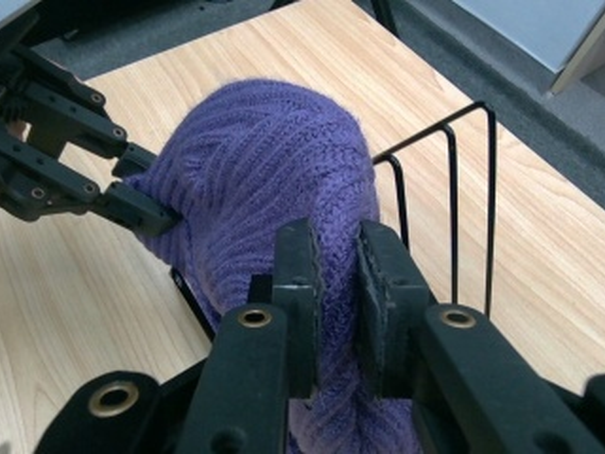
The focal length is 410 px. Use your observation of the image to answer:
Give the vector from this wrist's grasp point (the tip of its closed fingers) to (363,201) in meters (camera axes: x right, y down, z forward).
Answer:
(0.010, -0.016, 0.009)

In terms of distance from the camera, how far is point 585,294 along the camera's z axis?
1.090ft

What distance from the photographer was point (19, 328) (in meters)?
0.297

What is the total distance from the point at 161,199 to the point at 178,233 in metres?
0.020

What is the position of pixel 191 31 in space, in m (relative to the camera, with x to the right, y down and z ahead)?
(-0.382, -0.676, 1.408)

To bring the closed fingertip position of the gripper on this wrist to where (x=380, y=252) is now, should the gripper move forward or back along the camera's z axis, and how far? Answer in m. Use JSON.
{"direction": "back", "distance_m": 0.022}

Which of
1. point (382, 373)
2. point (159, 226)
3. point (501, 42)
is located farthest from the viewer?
point (501, 42)

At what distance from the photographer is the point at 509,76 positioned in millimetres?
1309

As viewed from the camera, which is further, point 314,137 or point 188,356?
point 188,356

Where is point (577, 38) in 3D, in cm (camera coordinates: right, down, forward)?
(76.8, -52.5, 114.8)

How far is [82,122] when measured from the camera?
21.1cm

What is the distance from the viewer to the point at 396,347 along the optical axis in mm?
79

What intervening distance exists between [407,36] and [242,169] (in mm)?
1474

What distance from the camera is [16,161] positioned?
0.174 m

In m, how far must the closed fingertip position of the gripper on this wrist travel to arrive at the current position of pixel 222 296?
0.056

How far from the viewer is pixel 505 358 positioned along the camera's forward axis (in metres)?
0.061

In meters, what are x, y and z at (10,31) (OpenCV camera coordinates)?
(-0.120, -0.081, 0.166)

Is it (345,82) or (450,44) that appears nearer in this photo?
(345,82)

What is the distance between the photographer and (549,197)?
1.244 feet

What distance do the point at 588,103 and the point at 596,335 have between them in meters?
1.243

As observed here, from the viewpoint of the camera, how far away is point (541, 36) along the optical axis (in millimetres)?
1226

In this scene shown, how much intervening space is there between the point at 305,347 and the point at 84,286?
0.963ft

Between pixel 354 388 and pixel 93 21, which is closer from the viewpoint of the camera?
pixel 354 388

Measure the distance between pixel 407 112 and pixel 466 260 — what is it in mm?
170

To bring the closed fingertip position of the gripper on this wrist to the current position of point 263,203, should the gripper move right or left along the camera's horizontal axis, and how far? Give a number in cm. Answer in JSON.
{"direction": "left", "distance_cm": 2.1}

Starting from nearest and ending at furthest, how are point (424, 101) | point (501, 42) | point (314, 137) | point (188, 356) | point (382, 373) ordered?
1. point (382, 373)
2. point (314, 137)
3. point (188, 356)
4. point (424, 101)
5. point (501, 42)

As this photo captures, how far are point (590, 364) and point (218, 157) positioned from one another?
0.315m
